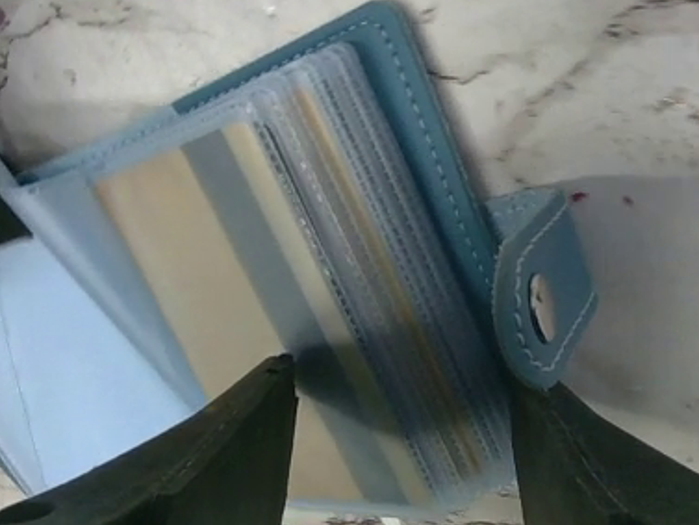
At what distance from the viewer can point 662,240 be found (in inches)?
4.89

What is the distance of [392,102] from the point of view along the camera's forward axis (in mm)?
133

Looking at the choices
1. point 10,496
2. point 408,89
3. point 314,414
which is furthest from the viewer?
point 10,496

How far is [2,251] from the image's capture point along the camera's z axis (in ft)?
0.62

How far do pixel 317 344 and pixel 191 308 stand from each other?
1.30 inches

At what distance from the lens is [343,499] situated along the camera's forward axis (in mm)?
165

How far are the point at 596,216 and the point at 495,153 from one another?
0.85 inches

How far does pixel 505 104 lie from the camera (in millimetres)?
128

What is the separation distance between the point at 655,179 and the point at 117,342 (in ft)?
0.44

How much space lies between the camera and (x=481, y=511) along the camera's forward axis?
0.571 feet

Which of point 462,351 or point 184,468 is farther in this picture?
point 462,351

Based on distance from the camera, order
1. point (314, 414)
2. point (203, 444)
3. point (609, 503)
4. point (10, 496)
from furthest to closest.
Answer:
1. point (10, 496)
2. point (314, 414)
3. point (203, 444)
4. point (609, 503)

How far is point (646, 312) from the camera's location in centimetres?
13.2

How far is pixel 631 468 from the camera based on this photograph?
8.5 cm

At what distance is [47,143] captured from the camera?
7.46 inches

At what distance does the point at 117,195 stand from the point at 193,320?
0.03m

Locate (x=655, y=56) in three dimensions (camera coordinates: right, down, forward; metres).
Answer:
(0.049, -0.033, 0.112)

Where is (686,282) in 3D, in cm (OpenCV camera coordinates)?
(6.1, 0.4, 12.5)

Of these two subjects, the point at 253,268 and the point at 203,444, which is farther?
the point at 253,268

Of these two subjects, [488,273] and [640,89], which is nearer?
[640,89]

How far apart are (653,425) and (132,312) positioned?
12.0 cm

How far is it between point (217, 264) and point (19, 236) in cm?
5.4

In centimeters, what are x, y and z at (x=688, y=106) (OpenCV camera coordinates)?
(5.5, -2.5, 11.3)
